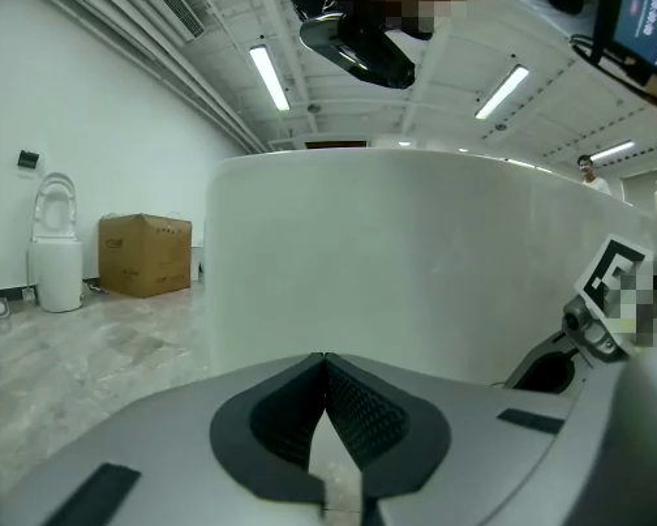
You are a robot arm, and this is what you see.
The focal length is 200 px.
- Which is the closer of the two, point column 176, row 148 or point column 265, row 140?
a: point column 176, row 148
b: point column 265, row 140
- a
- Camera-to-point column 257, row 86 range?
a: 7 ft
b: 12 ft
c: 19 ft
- a
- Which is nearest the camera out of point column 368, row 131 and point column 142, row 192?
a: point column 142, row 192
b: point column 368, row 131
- a
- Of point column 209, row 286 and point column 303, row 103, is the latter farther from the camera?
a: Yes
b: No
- a
